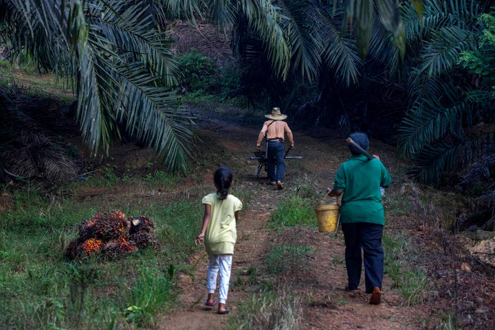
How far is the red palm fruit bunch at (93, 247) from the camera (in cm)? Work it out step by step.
Edge pixels: (83, 250), (101, 240)
Physical span ≈ 23.8 cm
Apparent span = √((101 - 83)² + (250 - 240)²) = 21 px
Focal length ≈ 1200 px
Depth = focal length · physical span / apparent span = 1200 · 23.8 / 21 = 1360.0 cm
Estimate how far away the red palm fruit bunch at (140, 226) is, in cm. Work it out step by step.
Edge pixels: (130, 224), (154, 224)
Physical span ≈ 31.0 cm
Apparent span = 154 - 130 = 24 px
Depth = focal length · physical span / apparent span = 1200 · 31.0 / 24 = 1550.0 cm
